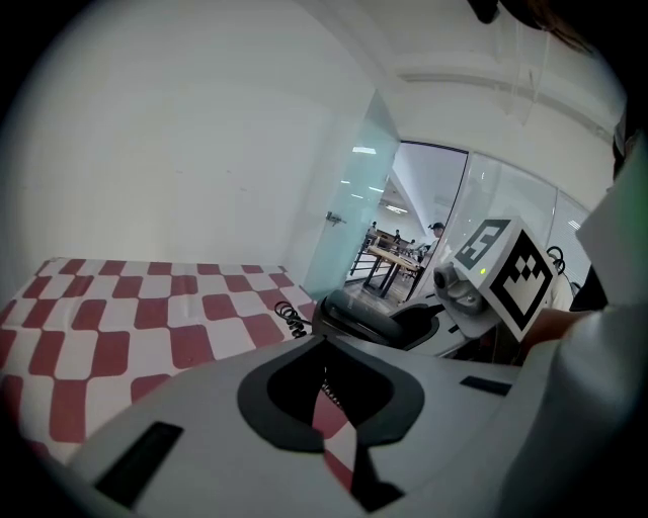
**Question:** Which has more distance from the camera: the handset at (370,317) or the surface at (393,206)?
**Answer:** the surface at (393,206)

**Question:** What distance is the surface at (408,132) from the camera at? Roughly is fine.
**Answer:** 1.5 m

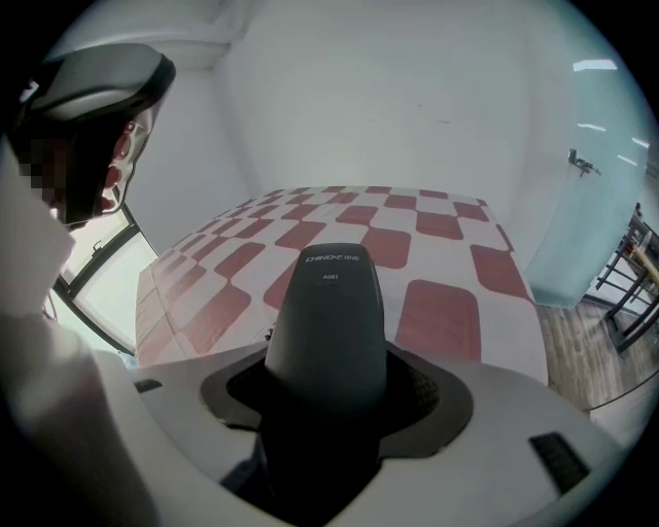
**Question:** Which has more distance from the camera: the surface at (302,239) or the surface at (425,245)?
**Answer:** the surface at (302,239)

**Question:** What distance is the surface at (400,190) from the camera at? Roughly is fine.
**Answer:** 0.4 m

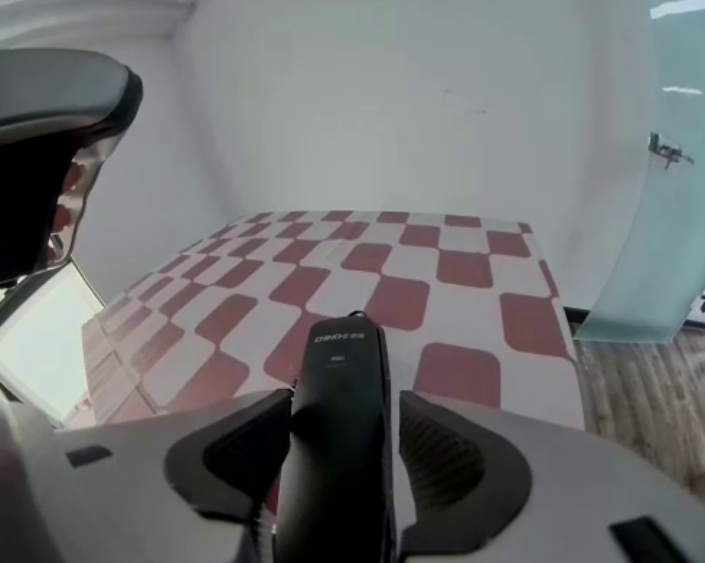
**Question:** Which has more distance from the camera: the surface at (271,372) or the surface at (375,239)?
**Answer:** the surface at (375,239)

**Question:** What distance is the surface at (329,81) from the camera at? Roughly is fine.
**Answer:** 0.7 m

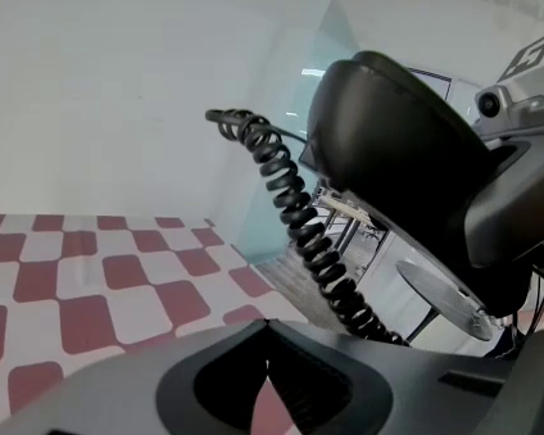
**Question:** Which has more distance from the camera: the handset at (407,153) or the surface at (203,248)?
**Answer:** the surface at (203,248)

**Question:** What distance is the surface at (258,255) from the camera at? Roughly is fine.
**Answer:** 1.9 m

